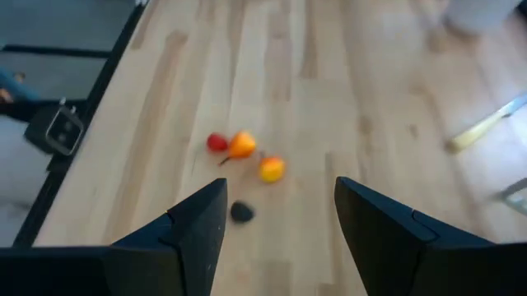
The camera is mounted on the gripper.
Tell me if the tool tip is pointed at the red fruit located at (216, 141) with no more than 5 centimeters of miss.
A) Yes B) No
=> B)
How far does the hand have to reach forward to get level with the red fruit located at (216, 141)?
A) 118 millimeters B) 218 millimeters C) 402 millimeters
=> B)
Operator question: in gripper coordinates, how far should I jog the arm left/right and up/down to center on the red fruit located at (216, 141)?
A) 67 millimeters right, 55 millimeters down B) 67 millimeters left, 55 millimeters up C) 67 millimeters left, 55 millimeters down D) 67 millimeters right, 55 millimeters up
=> C)
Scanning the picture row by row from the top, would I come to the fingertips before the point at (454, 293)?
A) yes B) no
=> A)
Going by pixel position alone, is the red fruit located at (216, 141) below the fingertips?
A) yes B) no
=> B)
